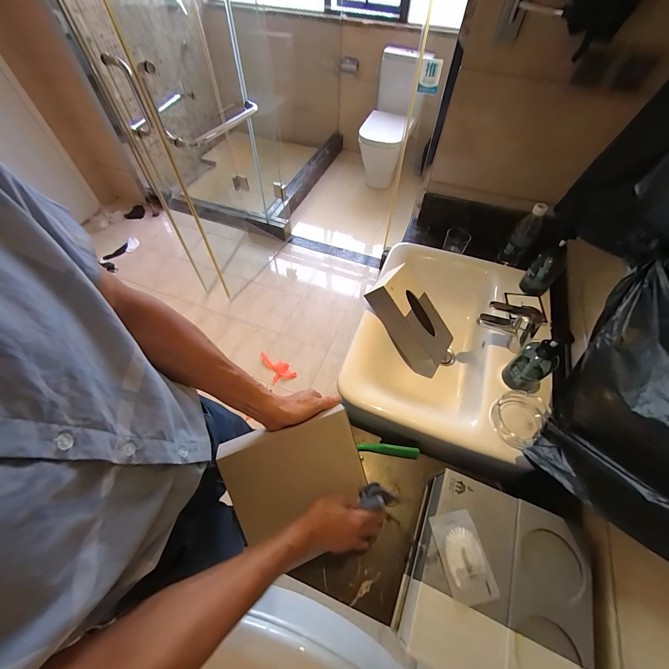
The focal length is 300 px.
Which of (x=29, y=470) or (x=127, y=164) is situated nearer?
(x=29, y=470)

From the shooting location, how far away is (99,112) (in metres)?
1.904

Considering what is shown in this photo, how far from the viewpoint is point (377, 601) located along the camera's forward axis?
1.749ft

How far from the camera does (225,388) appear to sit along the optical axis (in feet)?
1.490

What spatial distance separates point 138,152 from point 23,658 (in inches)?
106.91

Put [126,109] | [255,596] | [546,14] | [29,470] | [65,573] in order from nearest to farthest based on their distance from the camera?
[29,470]
[65,573]
[255,596]
[546,14]
[126,109]

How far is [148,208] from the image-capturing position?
224.9cm

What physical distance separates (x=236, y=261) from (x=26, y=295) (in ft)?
7.399

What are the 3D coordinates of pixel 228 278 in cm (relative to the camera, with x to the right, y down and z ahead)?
(-65.2, -34.7, 186.0)

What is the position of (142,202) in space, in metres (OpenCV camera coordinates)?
(-1.408, -0.963, 2.218)

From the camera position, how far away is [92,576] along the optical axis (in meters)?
0.240

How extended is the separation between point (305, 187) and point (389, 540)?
2.388m

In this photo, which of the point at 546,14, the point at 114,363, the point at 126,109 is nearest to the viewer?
the point at 114,363

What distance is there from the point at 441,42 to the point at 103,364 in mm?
2643

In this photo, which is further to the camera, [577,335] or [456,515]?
[577,335]

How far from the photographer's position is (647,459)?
0.382 metres

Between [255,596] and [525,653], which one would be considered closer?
[255,596]

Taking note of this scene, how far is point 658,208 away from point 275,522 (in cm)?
76.8

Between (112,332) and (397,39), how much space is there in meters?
2.745

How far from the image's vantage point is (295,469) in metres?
0.500

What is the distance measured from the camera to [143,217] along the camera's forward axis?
2.270 metres

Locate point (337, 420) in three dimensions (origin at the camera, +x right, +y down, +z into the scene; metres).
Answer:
(0.005, 0.148, 0.520)

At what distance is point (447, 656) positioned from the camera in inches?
15.78
